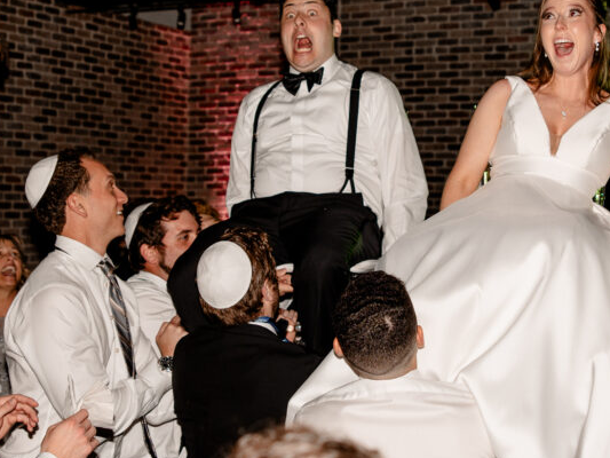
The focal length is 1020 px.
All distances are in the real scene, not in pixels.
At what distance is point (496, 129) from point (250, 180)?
1043mm

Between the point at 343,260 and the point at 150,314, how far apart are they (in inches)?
34.8

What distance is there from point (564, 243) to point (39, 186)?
5.80 feet

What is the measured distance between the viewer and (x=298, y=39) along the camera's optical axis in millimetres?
3535

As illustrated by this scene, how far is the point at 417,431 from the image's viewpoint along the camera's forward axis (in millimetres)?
2169

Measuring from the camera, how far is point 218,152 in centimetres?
1138

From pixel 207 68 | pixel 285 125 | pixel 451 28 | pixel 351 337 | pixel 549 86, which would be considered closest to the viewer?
pixel 351 337

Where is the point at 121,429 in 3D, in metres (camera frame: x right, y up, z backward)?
(-0.53, -0.59, -3.02)

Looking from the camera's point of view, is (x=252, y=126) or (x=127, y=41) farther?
(x=127, y=41)

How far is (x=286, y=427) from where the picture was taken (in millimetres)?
1235

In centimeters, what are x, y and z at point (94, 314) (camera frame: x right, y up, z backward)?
(-65, -27, -326)

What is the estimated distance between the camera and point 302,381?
2734mm

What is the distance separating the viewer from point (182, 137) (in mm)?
11579

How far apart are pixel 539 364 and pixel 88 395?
1314 millimetres

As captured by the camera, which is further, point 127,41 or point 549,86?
point 127,41

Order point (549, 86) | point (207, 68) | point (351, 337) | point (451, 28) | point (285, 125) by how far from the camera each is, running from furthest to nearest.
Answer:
point (207, 68)
point (451, 28)
point (285, 125)
point (549, 86)
point (351, 337)

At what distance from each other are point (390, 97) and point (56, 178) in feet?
3.69

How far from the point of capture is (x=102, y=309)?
10.9 ft

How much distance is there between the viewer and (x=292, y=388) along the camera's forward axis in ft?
8.93

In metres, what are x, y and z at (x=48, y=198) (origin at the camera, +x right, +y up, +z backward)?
(-0.81, 0.09, -3.36)

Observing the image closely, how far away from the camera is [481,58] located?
9.41 meters

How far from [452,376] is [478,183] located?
848 millimetres

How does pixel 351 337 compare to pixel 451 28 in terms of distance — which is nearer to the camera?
pixel 351 337
